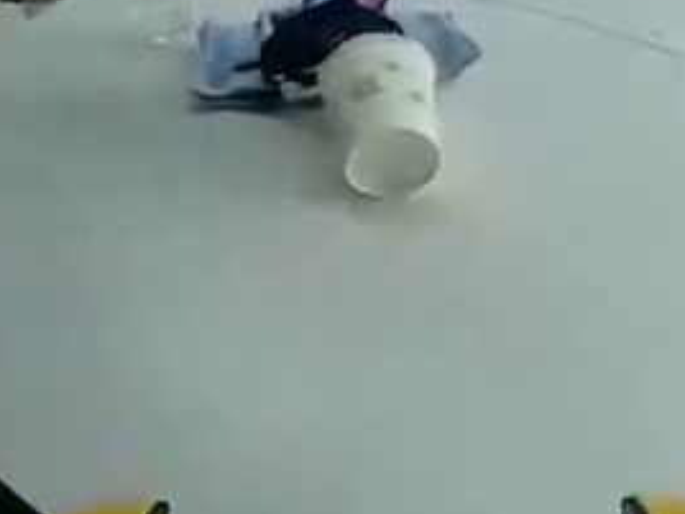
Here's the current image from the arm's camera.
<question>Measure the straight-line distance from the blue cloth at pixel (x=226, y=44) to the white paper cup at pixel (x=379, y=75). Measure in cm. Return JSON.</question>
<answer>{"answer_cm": 17.8}</answer>
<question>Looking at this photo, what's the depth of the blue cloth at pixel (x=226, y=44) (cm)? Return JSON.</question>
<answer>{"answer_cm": 38.7}</answer>
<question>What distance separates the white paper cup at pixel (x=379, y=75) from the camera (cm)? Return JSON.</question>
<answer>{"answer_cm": 28.3}</answer>
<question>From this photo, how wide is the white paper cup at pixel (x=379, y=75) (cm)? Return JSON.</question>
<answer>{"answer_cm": 5.3}</answer>
